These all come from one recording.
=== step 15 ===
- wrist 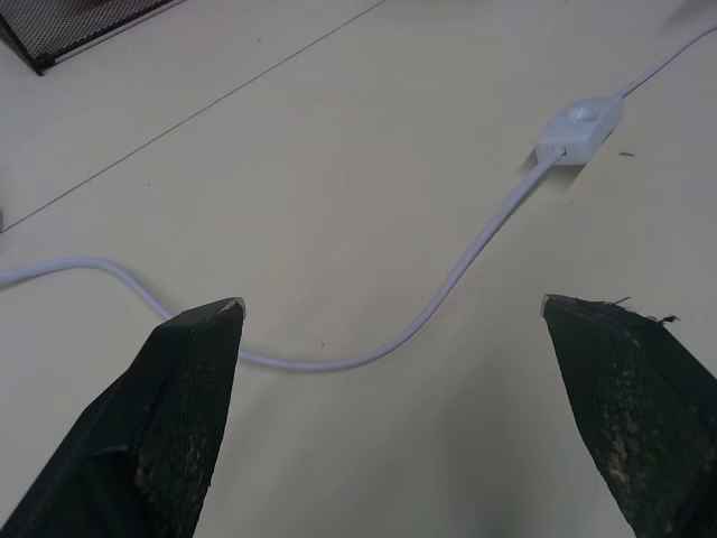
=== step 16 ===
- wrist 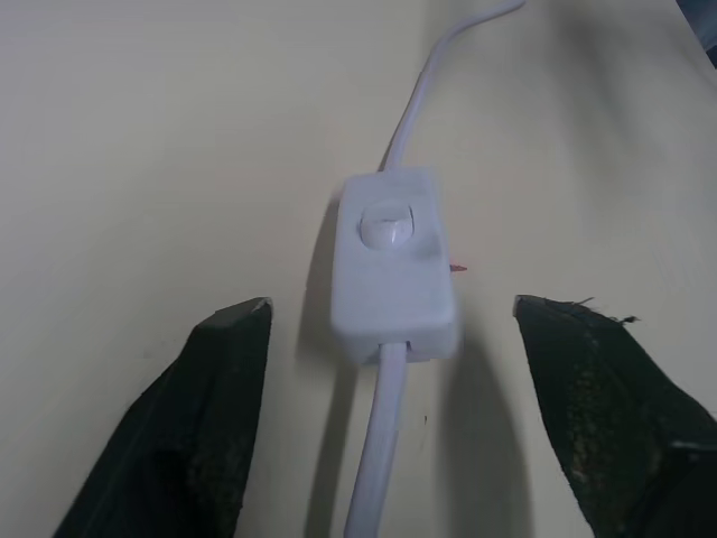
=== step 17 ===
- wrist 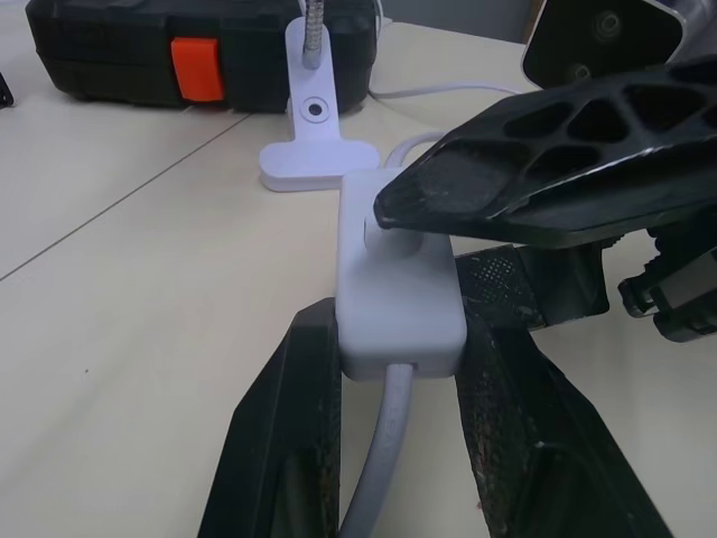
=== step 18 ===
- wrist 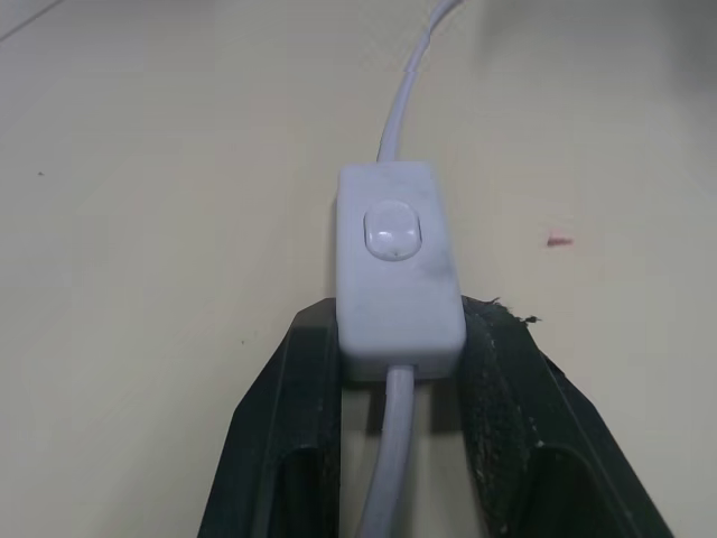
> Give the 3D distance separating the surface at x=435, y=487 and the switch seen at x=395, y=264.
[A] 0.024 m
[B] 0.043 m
B
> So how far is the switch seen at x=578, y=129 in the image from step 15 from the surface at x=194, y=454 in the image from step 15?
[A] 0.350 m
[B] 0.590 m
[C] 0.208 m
C
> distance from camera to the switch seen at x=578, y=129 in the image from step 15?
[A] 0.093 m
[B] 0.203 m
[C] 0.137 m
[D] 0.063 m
B
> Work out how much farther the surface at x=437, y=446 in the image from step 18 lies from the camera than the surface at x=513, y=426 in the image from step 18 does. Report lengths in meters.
0.025 m.
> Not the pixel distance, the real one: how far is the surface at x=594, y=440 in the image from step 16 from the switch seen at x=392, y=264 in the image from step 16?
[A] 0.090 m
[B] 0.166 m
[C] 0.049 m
C
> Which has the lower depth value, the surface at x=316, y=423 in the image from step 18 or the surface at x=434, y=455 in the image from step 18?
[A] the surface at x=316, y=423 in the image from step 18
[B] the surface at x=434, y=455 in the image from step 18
A
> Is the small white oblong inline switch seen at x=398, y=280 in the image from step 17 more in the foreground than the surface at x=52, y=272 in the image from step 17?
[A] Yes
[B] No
A
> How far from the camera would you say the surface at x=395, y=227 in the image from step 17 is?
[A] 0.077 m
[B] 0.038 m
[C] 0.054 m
A
